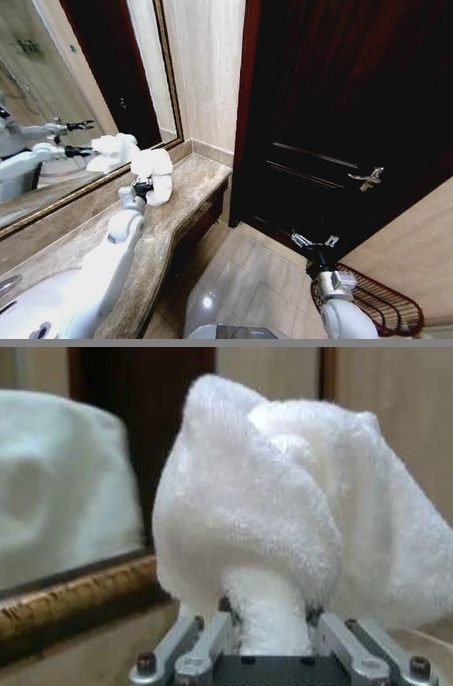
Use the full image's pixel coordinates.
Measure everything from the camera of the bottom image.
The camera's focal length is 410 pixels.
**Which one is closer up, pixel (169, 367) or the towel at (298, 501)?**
towel at (298, 501)

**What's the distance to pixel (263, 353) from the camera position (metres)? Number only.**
0.873

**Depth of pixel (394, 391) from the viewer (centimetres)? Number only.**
68.7

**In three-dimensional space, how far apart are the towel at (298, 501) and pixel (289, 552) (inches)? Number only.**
0.8

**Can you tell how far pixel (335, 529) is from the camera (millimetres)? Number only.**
207

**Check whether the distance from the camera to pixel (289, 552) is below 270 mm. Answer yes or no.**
Yes

